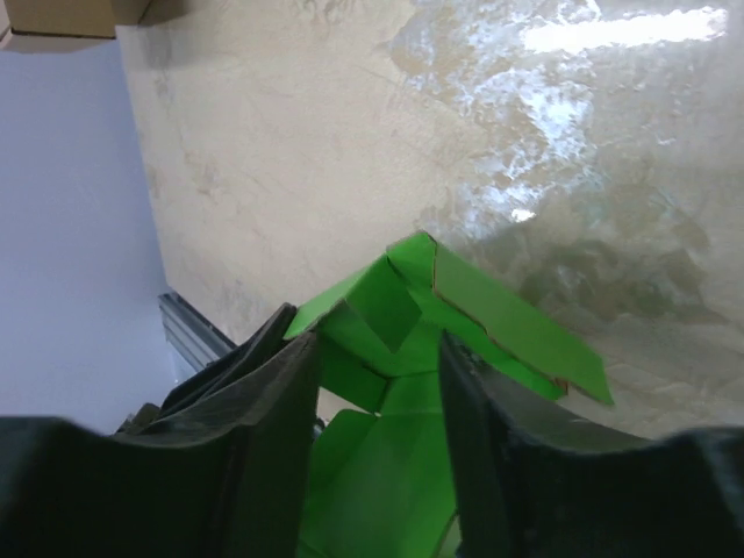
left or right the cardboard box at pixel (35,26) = left
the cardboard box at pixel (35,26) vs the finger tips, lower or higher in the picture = higher
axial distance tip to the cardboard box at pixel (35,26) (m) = 0.231
